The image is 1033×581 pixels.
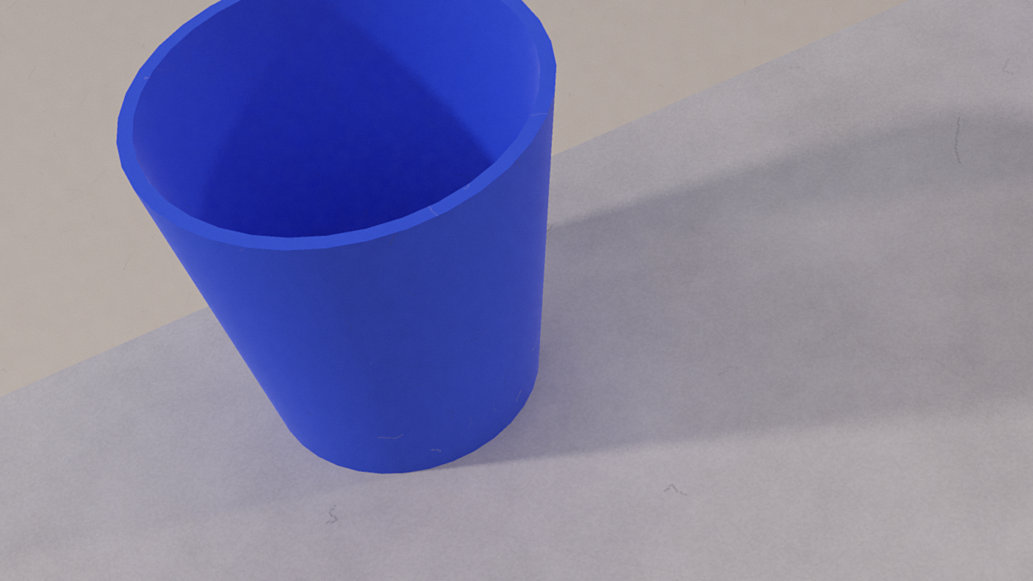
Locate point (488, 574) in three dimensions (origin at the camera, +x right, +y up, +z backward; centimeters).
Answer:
(-0.5, -5.5, -34.0)

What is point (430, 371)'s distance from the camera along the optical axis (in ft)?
1.091

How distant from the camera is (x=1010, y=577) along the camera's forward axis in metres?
0.325

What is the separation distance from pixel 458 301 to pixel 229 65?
74mm

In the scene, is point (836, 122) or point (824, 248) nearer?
point (824, 248)

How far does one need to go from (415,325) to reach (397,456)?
0.045 m

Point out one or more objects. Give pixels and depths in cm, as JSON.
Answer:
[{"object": "cup", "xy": [352, 153], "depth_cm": 37.6}]

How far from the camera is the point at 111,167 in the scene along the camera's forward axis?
143.9cm

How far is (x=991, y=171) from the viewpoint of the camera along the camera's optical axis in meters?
0.399

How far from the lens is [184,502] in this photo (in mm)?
362

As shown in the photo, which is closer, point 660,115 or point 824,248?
point 824,248

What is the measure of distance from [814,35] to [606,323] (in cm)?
110.5

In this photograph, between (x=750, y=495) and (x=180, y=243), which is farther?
(x=750, y=495)

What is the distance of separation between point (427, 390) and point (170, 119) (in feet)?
0.238

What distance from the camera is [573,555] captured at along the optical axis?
34.1cm

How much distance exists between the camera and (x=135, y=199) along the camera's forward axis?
55.42 inches

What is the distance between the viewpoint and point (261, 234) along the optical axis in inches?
14.60

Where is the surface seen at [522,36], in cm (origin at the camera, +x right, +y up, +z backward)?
(0.1, 4.8, -33.4)
